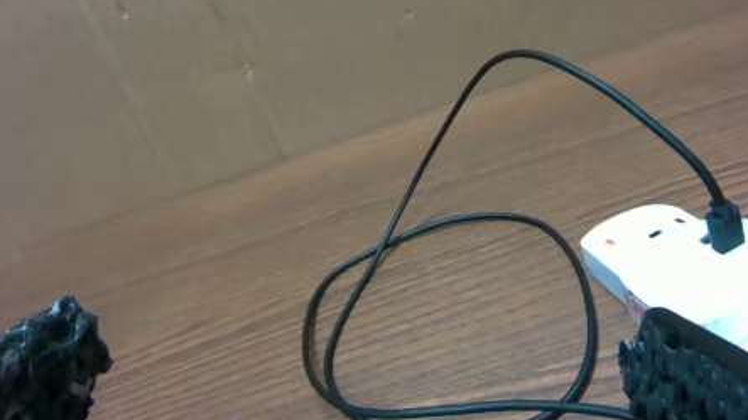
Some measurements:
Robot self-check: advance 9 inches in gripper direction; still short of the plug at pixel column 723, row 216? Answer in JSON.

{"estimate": false}

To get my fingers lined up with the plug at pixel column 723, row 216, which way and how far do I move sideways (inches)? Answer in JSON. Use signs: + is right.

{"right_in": 6.1}

